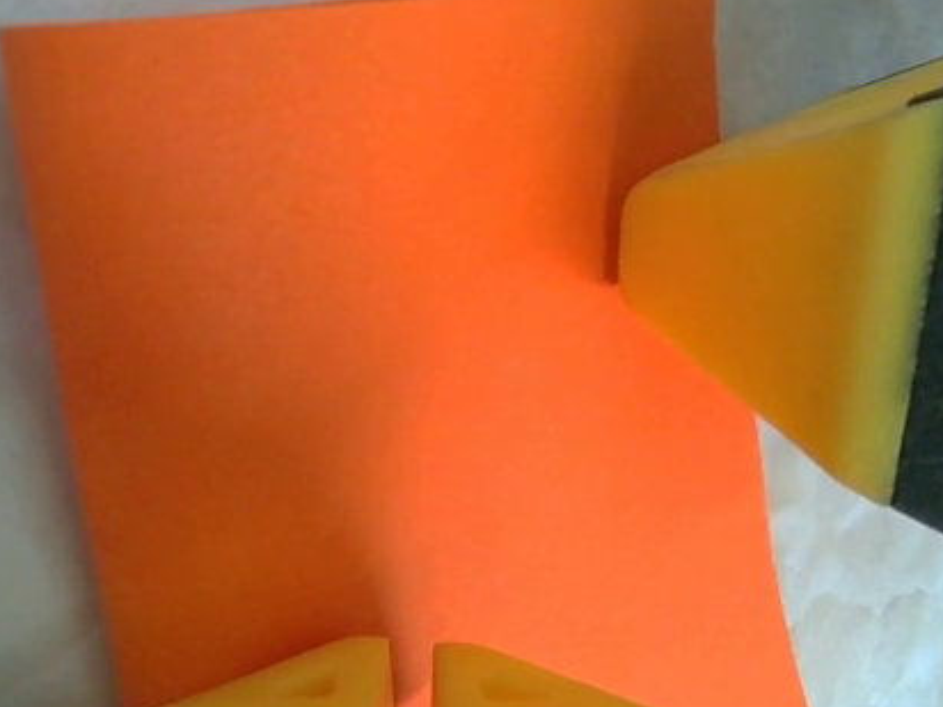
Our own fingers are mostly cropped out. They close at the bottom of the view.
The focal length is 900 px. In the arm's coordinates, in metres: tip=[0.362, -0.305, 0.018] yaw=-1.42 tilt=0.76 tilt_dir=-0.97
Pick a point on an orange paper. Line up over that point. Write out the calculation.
Orange paper: pixel (367, 394)
Where the gripper would land: (399, 678)
Gap right in the image ≈ -0.004 m
Gap up in the image ≈ 0.031 m
Image right, in the arm's axes = (cos(yaw), sin(yaw)) = (cos(-1.42), sin(-1.42)) = (0.150, -0.989)
Image up, in the arm's axes = (-sin(yaw), cos(yaw)) = (0.989, 0.150)
Move = gap right × image right + gap up × image up = -0.004 × (0.150, -0.989) + 0.031 × (0.989, 0.150) = (0.030, 0.009) m
New position = tip + move = (0.362, -0.305) + (0.030, 0.009) = (0.392, -0.296) m
Length of the move = √(0.030² + 0.009²) = 0.031 m
Lined up already (within 0.02 m)? 0.031 ≥ 0.02, so no
